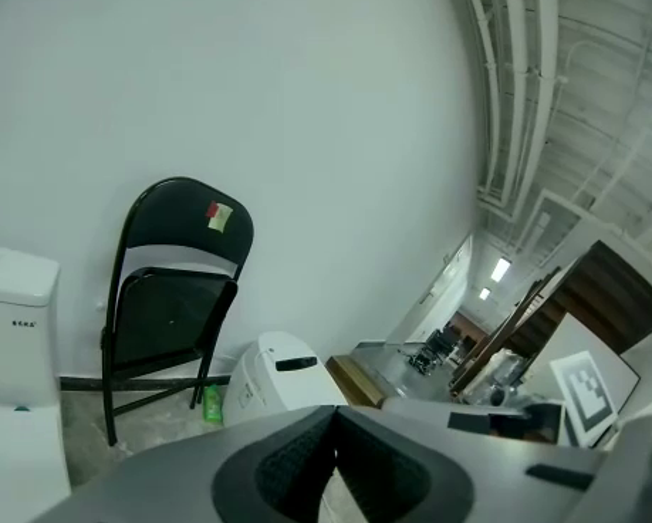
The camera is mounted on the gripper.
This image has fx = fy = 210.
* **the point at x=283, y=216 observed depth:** 34.9 inches.
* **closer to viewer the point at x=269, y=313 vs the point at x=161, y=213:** The point at x=161, y=213.
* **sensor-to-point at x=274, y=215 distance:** 33.7 inches.
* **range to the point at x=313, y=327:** 57.4 inches.
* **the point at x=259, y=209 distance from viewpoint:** 31.5 inches.
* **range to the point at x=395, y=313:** 97.2 inches.
